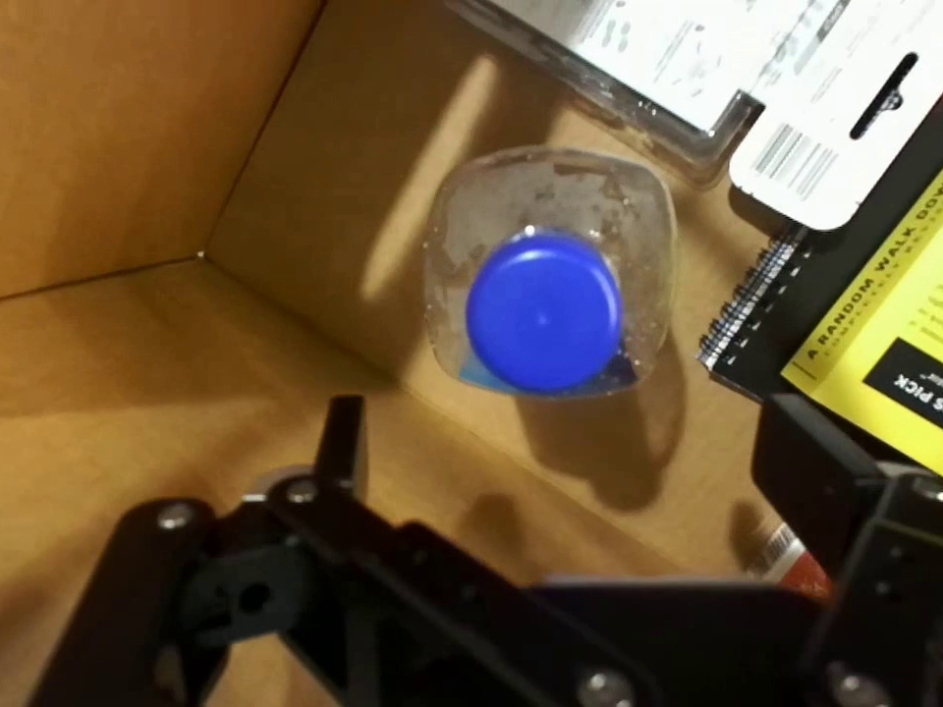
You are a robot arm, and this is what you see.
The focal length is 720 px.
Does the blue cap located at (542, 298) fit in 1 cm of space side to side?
No
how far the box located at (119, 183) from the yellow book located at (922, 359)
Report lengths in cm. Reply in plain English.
Best guess: 28.4 cm.
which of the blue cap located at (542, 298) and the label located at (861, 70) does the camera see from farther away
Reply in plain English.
Looks like the label.
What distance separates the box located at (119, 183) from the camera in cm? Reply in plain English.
Estimated at 23.6 cm.
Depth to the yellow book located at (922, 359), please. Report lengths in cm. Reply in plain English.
It's 25.7 cm away.
